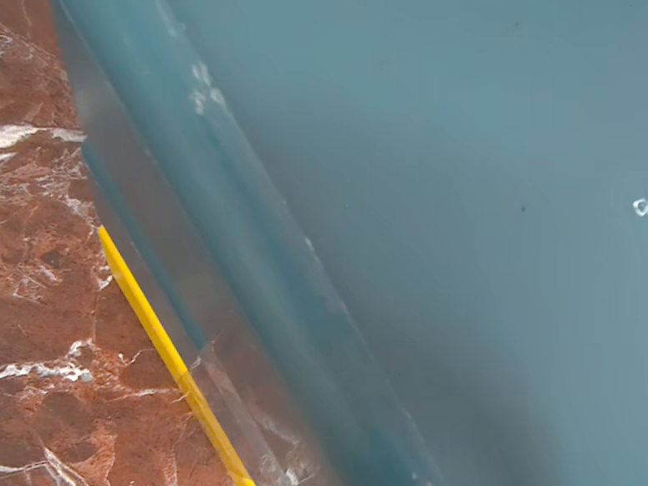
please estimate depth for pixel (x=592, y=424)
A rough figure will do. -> 11 centimeters, roughly.
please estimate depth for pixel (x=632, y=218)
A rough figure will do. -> 13 centimeters, roughly.
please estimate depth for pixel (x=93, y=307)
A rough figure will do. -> 30 centimeters, roughly.
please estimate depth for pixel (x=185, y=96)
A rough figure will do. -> 10 centimeters, roughly.
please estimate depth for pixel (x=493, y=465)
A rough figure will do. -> 10 centimeters, roughly.
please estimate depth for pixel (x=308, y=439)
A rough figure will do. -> 10 centimeters, roughly.
